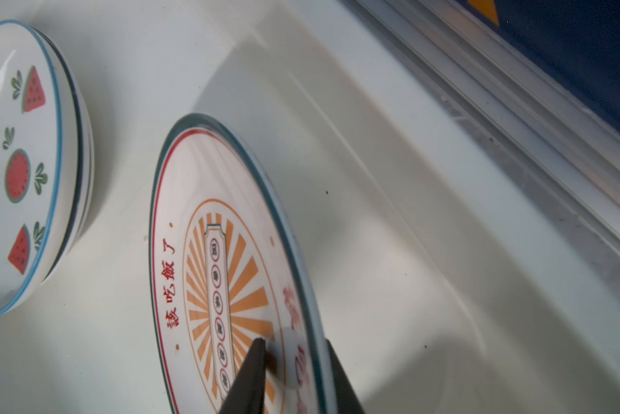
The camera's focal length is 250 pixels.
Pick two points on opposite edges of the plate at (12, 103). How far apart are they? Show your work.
True span: about 19.3 cm
Edges: (14, 21), (14, 307)
Span in the image = 307 - 21 = 286 px
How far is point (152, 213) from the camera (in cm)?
16.3
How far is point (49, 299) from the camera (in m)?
0.226
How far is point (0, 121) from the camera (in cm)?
20.7
